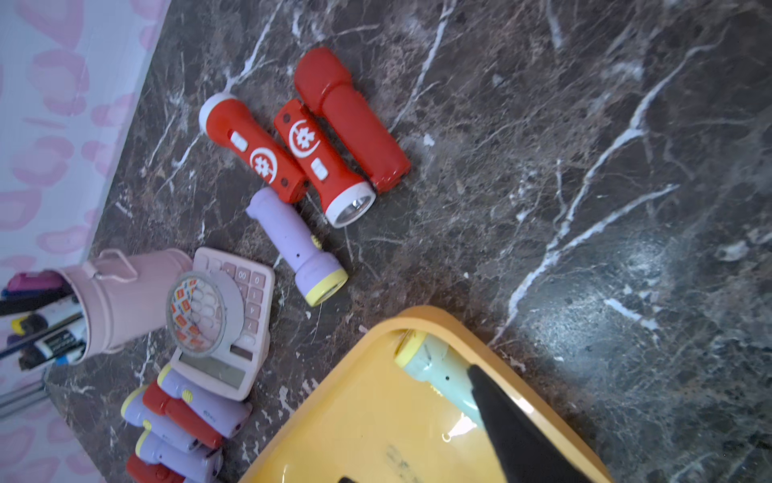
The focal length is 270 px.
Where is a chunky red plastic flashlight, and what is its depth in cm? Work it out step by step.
Pixel: (347, 195)
Opposite edges: (286, 104), (358, 217)
Apparent size = √((358 − 286)² + (217 − 104)²) = 134 px
Actual size ≈ 12.1 cm
Depth = focal length × actual size / apparent size = 270 × 12.1 / 134 = 24.4 cm
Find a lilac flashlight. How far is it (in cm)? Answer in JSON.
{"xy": [320, 274], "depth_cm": 24.7}
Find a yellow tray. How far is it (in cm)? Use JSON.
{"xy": [374, 428], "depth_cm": 27.3}
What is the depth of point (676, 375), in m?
0.206
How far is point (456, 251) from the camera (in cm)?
24.5
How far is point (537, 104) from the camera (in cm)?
22.5
